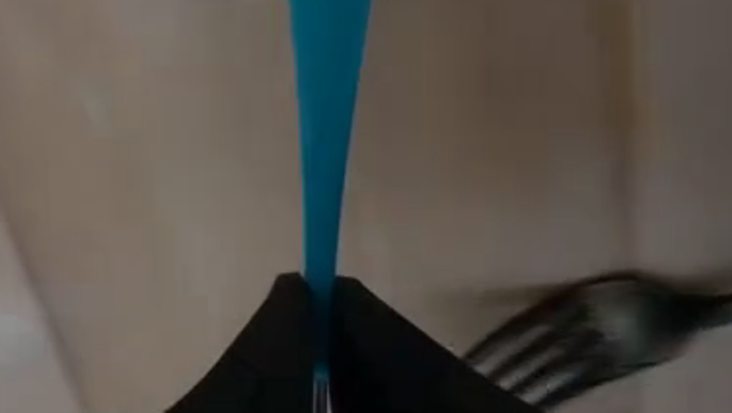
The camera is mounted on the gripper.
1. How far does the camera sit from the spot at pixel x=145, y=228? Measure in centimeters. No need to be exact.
14
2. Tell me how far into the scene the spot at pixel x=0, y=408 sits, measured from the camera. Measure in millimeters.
175
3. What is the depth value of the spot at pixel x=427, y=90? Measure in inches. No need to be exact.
5
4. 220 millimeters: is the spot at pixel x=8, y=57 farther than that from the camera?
Nope.
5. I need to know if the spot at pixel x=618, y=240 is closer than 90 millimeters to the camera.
Nope.
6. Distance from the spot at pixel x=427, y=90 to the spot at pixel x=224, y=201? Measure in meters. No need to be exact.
0.05
